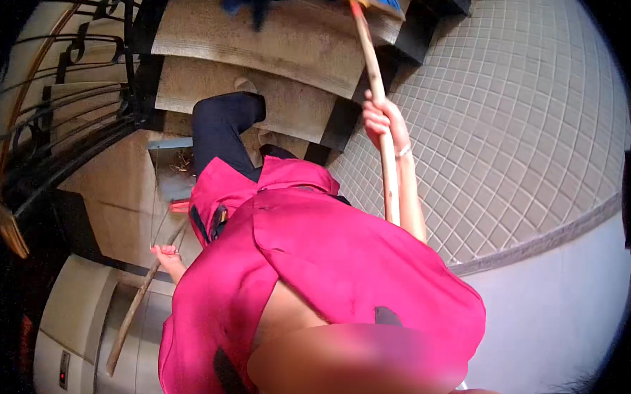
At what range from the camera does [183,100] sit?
0.827 m

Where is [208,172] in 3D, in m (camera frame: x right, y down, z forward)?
(-0.249, -0.059, 0.465)

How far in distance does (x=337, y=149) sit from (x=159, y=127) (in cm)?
108.0

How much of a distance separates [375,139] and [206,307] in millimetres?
350

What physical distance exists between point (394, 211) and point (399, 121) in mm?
156

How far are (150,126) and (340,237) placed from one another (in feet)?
4.275

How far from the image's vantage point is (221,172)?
1.520 feet

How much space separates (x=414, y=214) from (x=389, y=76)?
756mm

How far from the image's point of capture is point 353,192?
1018mm

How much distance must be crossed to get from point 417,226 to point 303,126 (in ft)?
2.601

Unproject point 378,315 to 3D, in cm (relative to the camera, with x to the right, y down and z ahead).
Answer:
(5.4, 10.0, 15.9)

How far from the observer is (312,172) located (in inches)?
20.35

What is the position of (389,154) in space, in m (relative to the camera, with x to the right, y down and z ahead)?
(0.124, -0.072, 0.343)

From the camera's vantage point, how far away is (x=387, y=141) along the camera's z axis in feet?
1.131

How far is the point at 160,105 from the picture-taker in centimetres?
79.9

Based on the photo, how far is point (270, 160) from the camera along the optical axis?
1.765 feet

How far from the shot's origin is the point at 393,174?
341 millimetres

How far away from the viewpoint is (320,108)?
1.015m
